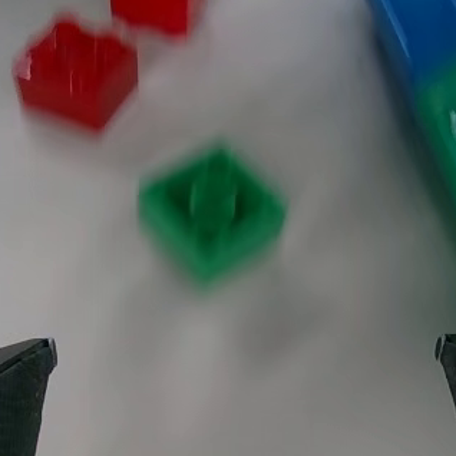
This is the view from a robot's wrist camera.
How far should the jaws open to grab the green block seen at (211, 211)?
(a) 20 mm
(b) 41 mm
(b) 41 mm
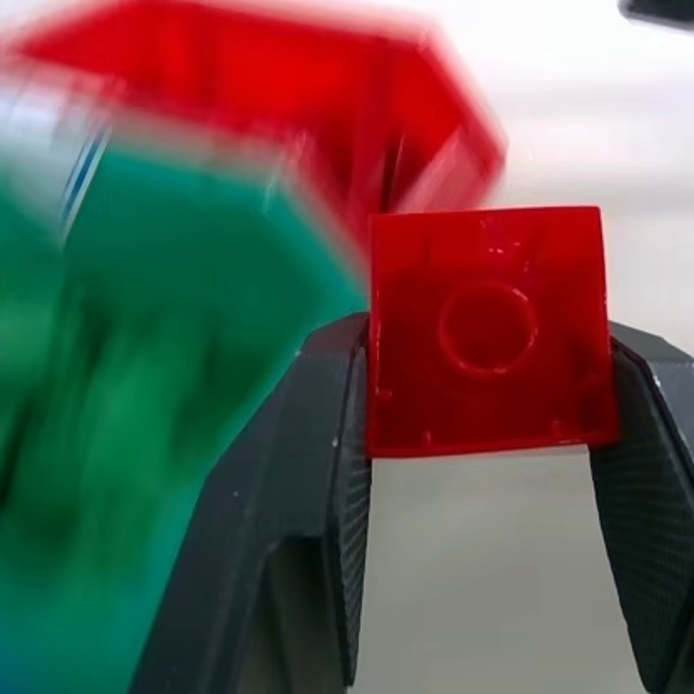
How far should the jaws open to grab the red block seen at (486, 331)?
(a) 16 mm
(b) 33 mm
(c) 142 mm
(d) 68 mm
(b) 33 mm
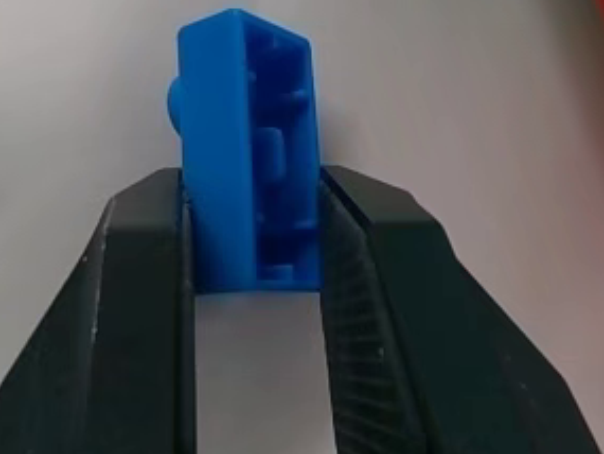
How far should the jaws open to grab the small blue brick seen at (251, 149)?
16 mm
